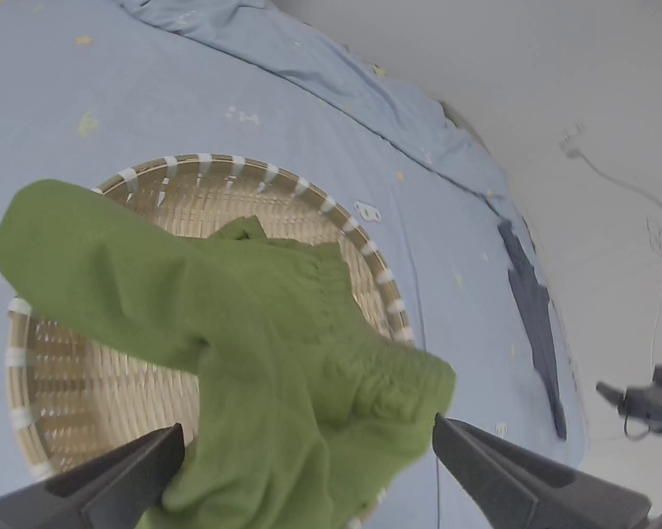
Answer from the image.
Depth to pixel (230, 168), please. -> 19.2 centimetres.
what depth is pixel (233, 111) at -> 34.7 centimetres.
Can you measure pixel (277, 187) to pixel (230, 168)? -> 4.2 centimetres.
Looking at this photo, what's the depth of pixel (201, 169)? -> 18.0 centimetres.
